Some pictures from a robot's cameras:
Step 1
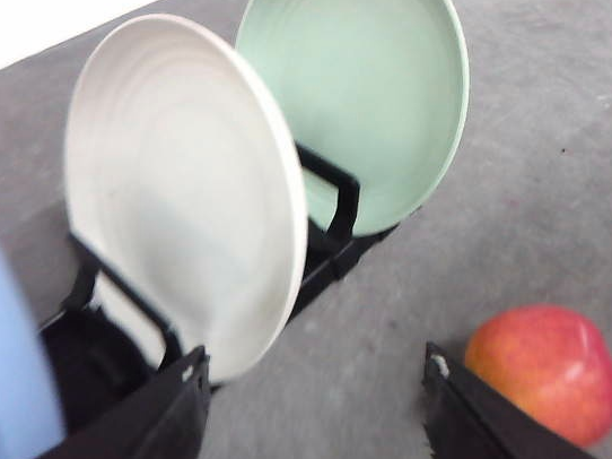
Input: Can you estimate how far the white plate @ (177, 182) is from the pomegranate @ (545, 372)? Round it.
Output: Roughly 9 inches
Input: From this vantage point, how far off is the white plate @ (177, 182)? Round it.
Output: Roughly 13 inches
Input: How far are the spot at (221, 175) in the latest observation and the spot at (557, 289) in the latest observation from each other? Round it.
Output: Roughly 10 inches
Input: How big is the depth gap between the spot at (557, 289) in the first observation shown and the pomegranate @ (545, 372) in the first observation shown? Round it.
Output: Roughly 5 inches
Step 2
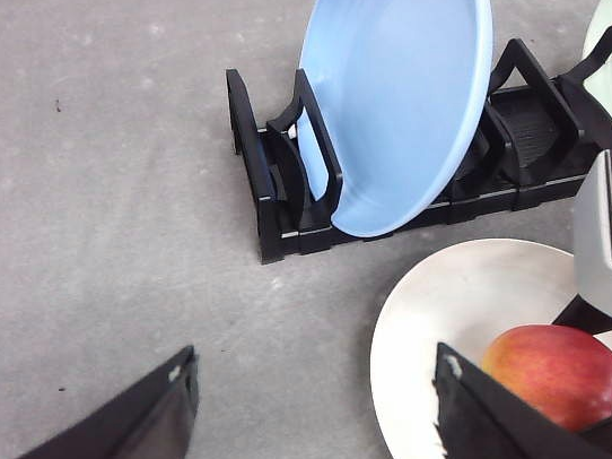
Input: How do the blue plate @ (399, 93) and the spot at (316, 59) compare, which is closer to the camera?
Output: The blue plate @ (399, 93)
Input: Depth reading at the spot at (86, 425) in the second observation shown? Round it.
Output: Roughly 3 inches
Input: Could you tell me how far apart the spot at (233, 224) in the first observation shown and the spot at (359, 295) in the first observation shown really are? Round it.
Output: Roughly 5 inches
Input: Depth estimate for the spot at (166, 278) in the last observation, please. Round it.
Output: Roughly 15 inches
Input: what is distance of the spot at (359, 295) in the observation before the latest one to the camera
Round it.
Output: Roughly 15 inches
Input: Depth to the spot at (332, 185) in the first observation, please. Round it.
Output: Roughly 15 inches
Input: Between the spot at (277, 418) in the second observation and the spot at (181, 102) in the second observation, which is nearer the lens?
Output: The spot at (277, 418) in the second observation
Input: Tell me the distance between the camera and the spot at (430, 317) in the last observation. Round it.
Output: Roughly 14 inches
